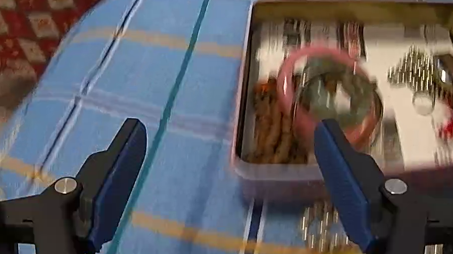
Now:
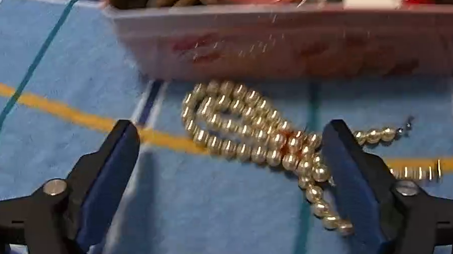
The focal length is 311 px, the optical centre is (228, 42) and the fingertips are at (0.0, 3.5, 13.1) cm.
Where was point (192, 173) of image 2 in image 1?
out of view
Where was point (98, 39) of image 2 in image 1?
[197, 166]
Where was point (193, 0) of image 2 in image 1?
[291, 145]
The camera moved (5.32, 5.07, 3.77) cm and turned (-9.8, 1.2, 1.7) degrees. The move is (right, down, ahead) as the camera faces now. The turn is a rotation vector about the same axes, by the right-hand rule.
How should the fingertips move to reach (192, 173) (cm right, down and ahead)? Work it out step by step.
In image 1: out of view, so can't triangulate
Depth ≈ 12.2 cm
Right of the camera ≈ -1.5 cm
Down from the camera ≈ 5.5 cm
Offset = (right, down, depth) - fingertips = (-1.5, 5.5, 12.2) - (0.0, 3.5, 13.1) = (-1.5, 2.0, -0.9) cm
Between the fingers? maybe
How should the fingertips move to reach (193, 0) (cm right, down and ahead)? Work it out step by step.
In image 1: (291, 145)
Lens distortion: small
With the camera's turn undone = (291, 145) rotated by (9.8, -1.2, -1.7) degrees = (284, 87)
Disparity in x = 284 - 193 = 91 px
Pixels from centre = 284 - 228 = 56 px
Depth = (focal length * move right - pixels from centre * move ahead) / disparity = (311 * 5.32 - 56 * 3.77) / 91 = (1654.52 - 211.12) / 91 = 1443.4 / 91 = 15.9 cm
Right of the camera = (x - centre x) * depth / focal length = (193 - 228) * 15.9 / 311 = -1.8 cm
Down from the camera = (y - centre y) * depth / focal length = (0 - 42) * 15.9 / 311 = -2.1 cm
Offset = (right, down, depth) - fingertips = (-1.8, -2.1, 15.9) - (0.0, 3.5, 13.1) = (-1.8, -5.6, 2.8) cm
Between the fingers? no
